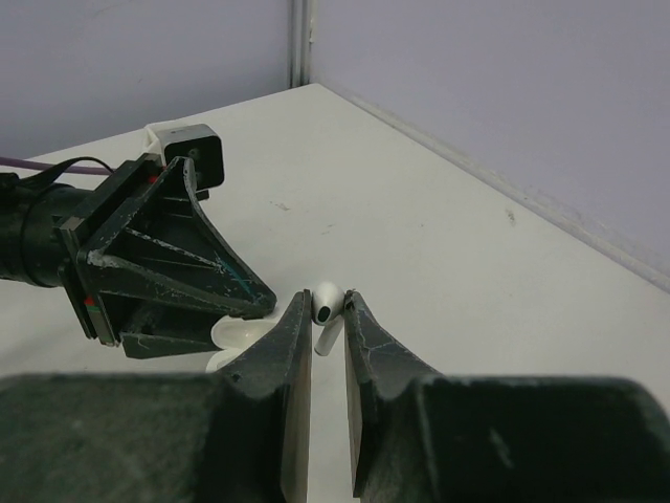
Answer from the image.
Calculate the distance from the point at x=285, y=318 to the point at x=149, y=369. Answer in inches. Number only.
10.9

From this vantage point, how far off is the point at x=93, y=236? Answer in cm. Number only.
18.1

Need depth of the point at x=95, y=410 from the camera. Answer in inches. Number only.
1.3

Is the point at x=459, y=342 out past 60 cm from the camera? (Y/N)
N

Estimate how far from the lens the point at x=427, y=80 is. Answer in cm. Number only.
58.7

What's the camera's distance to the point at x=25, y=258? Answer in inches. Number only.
8.1

